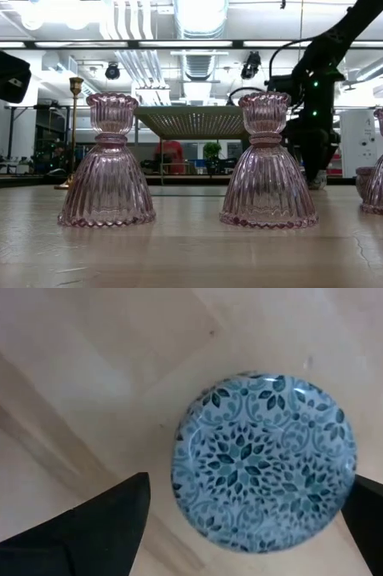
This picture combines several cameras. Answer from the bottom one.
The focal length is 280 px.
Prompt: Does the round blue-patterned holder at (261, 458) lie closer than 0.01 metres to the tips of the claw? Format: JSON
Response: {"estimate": false}

